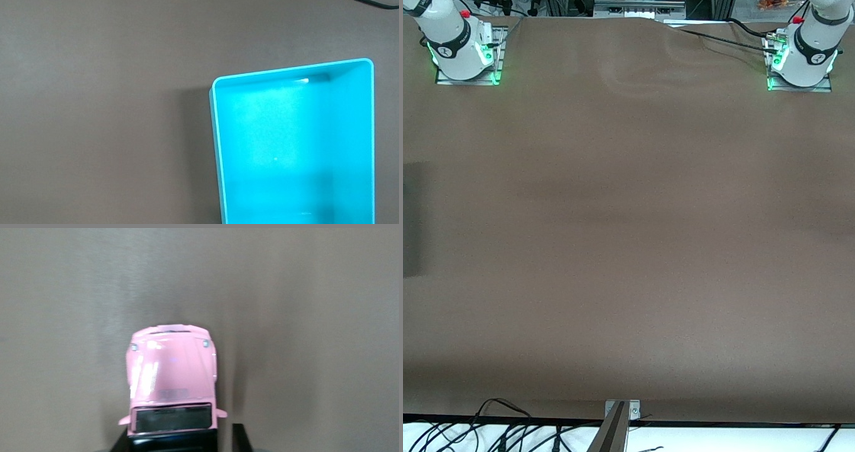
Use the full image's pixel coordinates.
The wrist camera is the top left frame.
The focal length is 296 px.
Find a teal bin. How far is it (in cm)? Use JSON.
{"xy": [348, 161], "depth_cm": 54.2}
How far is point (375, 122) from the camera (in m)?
0.550
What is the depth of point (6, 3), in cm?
52.0
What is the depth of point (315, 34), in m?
0.524
